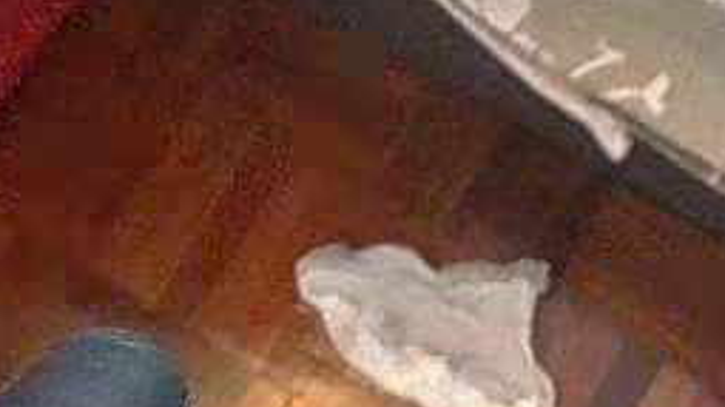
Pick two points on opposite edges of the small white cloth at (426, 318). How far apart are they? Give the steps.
Real span ≈ 8.2 cm
Opposite edges: (418, 404), (432, 266)
Apparent span = sqrt((432 - 418)^2 + (404 - 266)^2) = 139 px
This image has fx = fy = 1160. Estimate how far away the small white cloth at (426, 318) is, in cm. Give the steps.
Distance = focal length * real span / apparent span = 1160 * 8.2 / 139 = 68.4 cm
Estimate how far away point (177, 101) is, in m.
0.717
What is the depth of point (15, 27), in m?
0.682
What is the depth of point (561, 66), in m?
0.429
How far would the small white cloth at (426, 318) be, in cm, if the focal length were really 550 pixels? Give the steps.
Distance = focal length * real span / apparent span = 550 * 8.2 / 139 = 32.4 cm
